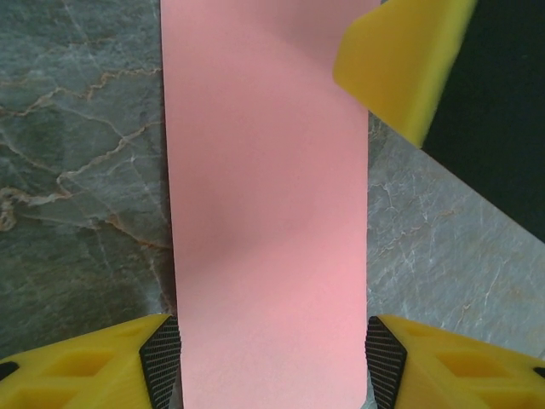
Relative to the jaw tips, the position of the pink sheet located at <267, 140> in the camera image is higher.
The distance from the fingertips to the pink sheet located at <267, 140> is 6.3 centimetres.
